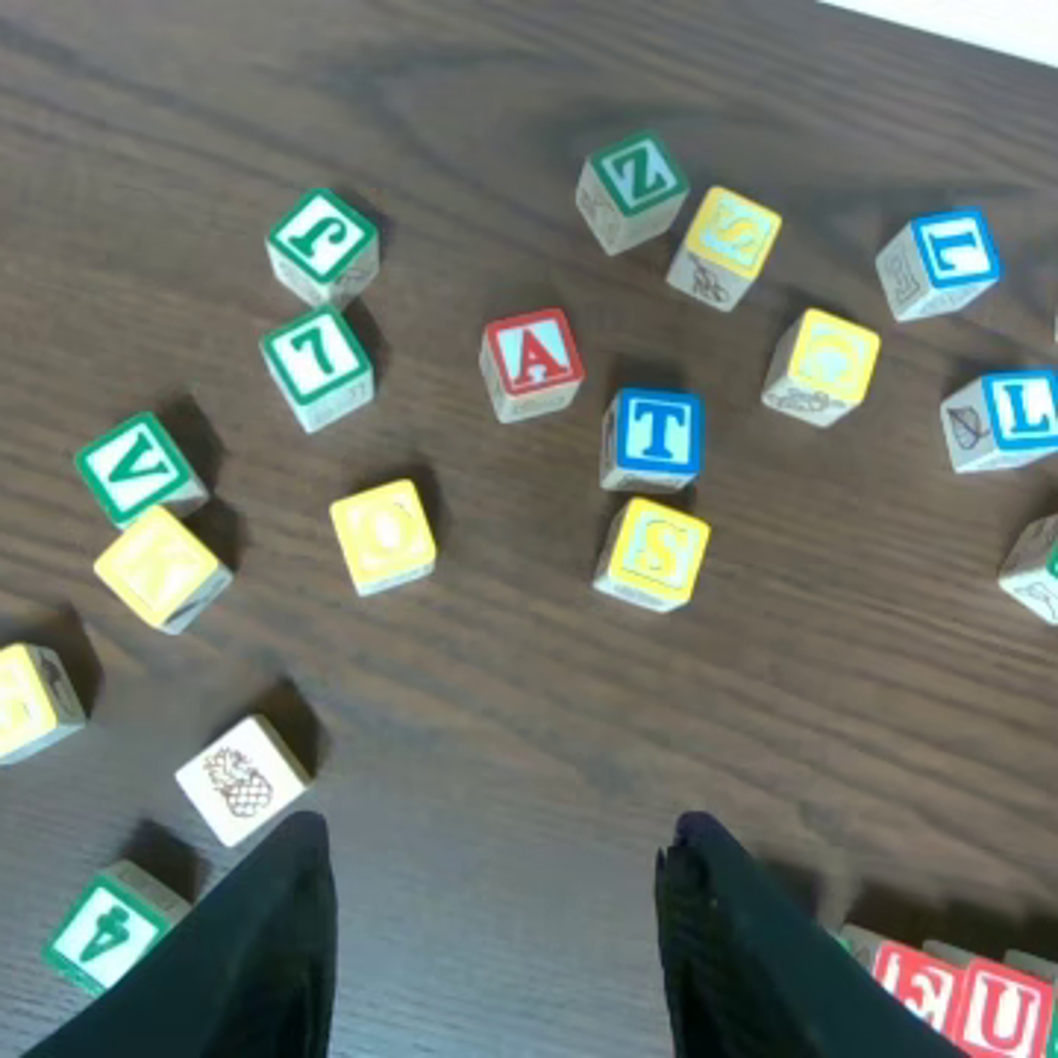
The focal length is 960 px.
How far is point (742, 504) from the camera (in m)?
0.367
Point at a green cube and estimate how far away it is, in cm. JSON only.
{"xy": [133, 465], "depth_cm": 32.1}
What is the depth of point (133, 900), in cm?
29.5
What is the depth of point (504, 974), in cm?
32.7
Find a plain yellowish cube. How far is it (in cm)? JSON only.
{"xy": [166, 574], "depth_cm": 31.4}
